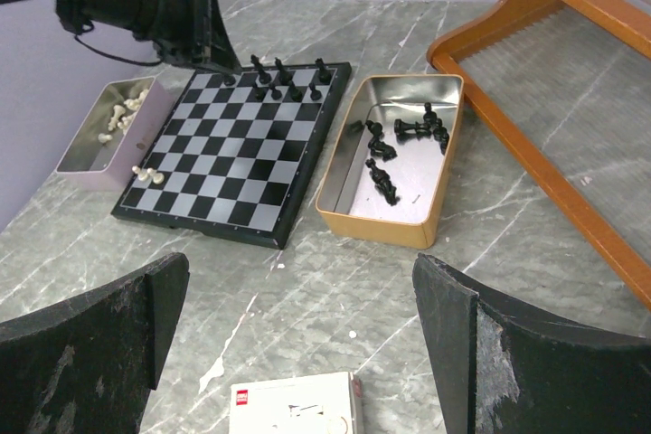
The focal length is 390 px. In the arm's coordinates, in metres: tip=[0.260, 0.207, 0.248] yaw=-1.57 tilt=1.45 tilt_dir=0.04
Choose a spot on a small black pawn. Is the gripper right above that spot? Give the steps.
Small black pawn: at (316, 94)
Going straight down, the gripper lands at: (397, 377)
Error right in the picture ≈ -0.065 m
Error up in the picture ≈ 0.355 m
Picture right, in the arm's axes = (cos(yaw), sin(yaw)) = (cos(-1.57), sin(-1.57)) = (0.001, -1.000)
Picture up, in the arm's axes = (-sin(yaw), cos(yaw)) = (1.000, 0.001)
Move = error right × picture right + error up × picture up = -0.065 × (0.001, -1.000) + 0.355 × (1.000, 0.001) = (0.355, 0.065) m
Target = tip + move = (0.260, 0.207) + (0.355, 0.065) = (0.615, 0.272) m
Length of the move = √(0.355² + 0.065²) = 0.361 m
Lined up (within 0.02 m)? 0.361 ≥ 0.02, so no
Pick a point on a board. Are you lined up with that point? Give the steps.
Board: at (234, 153)
Going straight down, the gripper lands at: (397, 377)
Error right in the picture ≈ -0.183 m
Error up in the picture ≈ 0.289 m
Picture right, in the arm's axes = (cos(yaw), sin(yaw)) = (cos(-1.57), sin(-1.57)) = (0.001, -1.000)
Picture up, in the arm's axes = (-sin(yaw), cos(yaw)) = (1.000, 0.001)
Move = error right × picture right + error up × picture up = -0.183 × (0.001, -1.000) + 0.289 × (1.000, 0.001) = (0.289, 0.183) m
Target = tip + move = (0.260, 0.207) + (0.289, 0.183) = (0.549, 0.390) m
Length of the move = √(0.289² + 0.183²) = 0.342 m
Lined up (within 0.02 m)? 0.342 ≥ 0.02, so no
